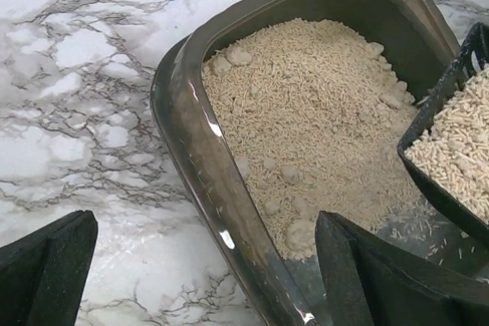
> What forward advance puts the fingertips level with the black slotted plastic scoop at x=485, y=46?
about 0.109m
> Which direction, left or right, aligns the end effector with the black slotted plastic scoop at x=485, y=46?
right
